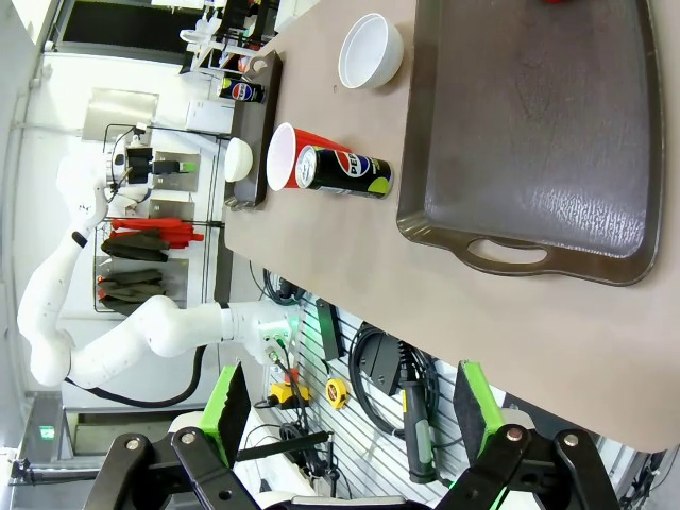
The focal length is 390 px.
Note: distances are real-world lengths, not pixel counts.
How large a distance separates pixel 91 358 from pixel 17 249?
3.71 meters

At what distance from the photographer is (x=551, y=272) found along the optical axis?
277 millimetres

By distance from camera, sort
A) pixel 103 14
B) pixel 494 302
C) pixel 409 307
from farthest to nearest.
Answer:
pixel 103 14 > pixel 409 307 > pixel 494 302

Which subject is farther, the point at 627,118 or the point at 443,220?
the point at 443,220

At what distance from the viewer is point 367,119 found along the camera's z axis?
0.54 m

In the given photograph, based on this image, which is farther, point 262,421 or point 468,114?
point 262,421

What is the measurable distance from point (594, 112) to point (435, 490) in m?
0.62

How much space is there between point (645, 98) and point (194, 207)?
4.32m

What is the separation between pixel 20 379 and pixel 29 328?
3.93 meters

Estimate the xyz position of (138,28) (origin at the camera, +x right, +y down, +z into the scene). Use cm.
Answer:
(-229.1, -260.8, 327.6)

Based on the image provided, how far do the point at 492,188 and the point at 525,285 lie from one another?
10.0 centimetres

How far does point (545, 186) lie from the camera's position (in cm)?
30.4

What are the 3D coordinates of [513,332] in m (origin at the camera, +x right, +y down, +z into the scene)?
(0.158, 0.064, 0.335)

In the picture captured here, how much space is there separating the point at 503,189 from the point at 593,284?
0.413 feet

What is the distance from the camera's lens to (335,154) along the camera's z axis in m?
0.44

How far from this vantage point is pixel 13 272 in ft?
10.09

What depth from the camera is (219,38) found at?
2678 mm

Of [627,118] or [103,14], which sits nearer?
[627,118]

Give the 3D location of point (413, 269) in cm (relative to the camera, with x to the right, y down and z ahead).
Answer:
(8.1, 0.7, 45.3)

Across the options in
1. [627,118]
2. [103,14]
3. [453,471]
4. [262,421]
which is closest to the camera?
[627,118]

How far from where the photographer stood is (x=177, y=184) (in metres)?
3.90

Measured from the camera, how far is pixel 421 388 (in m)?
0.59

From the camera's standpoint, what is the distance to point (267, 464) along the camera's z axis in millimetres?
1060
